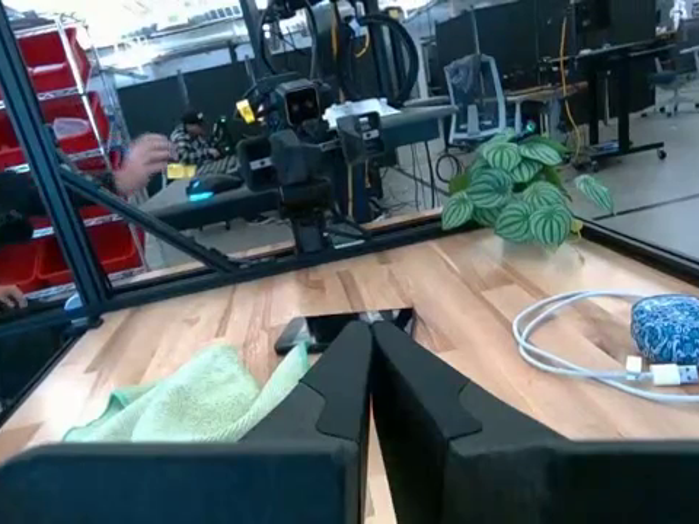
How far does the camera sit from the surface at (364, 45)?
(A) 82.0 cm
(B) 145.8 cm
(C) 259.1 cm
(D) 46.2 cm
(B)
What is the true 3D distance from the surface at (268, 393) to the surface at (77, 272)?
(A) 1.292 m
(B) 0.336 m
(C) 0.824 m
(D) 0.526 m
(D)
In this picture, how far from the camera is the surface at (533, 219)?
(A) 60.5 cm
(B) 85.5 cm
(A)
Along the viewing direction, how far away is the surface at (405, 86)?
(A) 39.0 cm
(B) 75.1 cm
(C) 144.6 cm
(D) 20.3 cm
(C)
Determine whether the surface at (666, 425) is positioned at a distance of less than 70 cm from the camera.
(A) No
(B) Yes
(B)
